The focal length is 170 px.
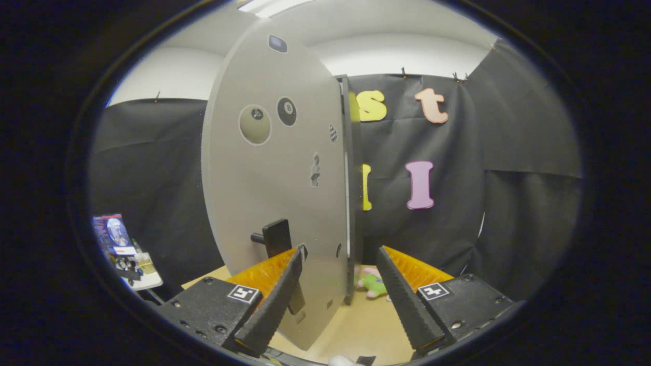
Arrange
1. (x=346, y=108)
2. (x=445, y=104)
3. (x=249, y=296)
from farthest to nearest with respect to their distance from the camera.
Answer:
(x=445, y=104)
(x=346, y=108)
(x=249, y=296)

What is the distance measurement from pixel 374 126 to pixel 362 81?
0.40 meters

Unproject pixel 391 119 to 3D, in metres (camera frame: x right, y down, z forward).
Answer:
(0.387, -0.442, 0.897)

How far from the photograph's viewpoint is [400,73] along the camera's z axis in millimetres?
838

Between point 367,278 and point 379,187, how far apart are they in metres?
0.58

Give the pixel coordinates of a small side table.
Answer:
(144, 278)

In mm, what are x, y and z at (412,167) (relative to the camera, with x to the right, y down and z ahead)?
(493, -106, 875)

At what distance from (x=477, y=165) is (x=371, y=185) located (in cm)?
71.4

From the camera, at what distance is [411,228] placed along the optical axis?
0.90 m

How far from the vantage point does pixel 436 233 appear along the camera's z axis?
0.84 m

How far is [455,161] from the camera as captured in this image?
2.536 ft

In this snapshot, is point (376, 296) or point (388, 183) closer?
point (376, 296)

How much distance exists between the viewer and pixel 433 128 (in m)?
0.80

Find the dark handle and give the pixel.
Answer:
[276, 237]

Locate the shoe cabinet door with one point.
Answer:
(265, 167)

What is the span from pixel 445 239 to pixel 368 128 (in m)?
0.94

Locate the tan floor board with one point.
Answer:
(359, 322)

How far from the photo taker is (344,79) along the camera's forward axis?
16.50 inches

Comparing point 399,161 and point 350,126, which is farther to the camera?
point 399,161

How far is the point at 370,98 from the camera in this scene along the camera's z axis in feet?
3.05

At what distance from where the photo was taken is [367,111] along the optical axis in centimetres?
94.6
